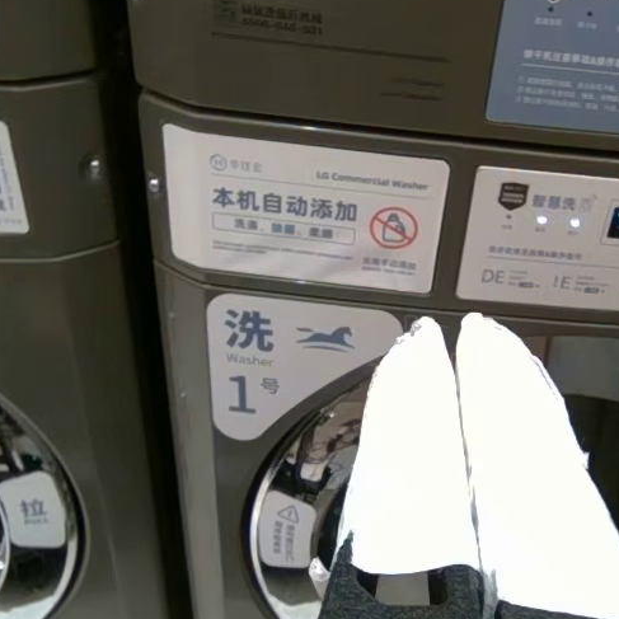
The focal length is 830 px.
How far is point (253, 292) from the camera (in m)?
0.611
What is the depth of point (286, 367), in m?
0.654
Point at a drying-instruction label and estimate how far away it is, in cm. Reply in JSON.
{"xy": [310, 214], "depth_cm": 56.5}
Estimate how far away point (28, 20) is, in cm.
51.0
